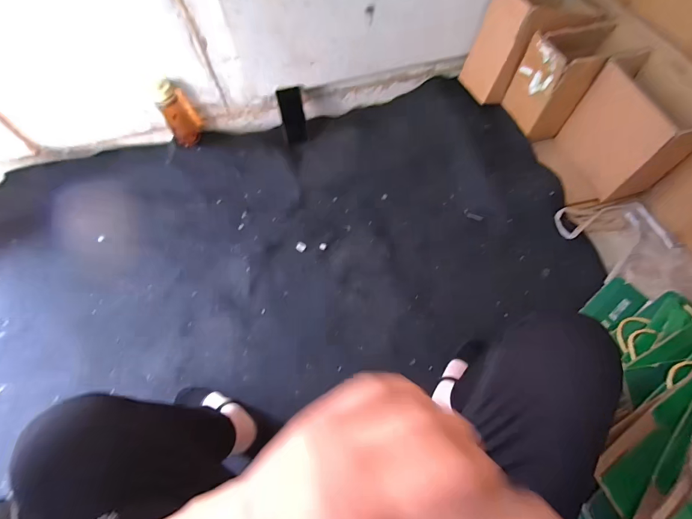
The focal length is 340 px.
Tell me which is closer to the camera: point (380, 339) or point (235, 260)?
point (380, 339)

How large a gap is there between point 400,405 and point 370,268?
78.4 centimetres

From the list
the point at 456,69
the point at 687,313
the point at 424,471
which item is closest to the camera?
the point at 424,471

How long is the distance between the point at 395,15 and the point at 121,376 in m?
1.19

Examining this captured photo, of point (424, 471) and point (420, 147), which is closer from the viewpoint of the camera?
point (424, 471)

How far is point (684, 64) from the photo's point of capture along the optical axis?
803 millimetres

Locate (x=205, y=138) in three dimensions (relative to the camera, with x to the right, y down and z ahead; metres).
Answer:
(-0.475, -0.410, 1.200)

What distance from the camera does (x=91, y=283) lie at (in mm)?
988

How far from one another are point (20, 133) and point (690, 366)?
1740 mm

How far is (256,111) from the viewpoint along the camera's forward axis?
1131 millimetres

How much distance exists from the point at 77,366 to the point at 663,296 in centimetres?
143.5

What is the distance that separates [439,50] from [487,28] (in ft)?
0.55

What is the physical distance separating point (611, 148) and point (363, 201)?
67.9cm

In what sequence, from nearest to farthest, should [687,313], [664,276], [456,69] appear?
[687,313] → [664,276] → [456,69]

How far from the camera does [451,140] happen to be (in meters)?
1.06

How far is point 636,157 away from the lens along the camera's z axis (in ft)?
2.73

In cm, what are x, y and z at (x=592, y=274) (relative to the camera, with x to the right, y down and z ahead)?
(63.6, 3.9, 86.0)

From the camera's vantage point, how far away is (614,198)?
0.93m

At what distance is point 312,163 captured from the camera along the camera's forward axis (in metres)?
1.11

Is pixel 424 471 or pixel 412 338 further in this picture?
pixel 412 338

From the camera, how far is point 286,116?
1.10 m

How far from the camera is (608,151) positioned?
2.952 ft

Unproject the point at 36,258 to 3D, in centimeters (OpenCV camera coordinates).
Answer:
(-91.0, 0.0, 105.3)
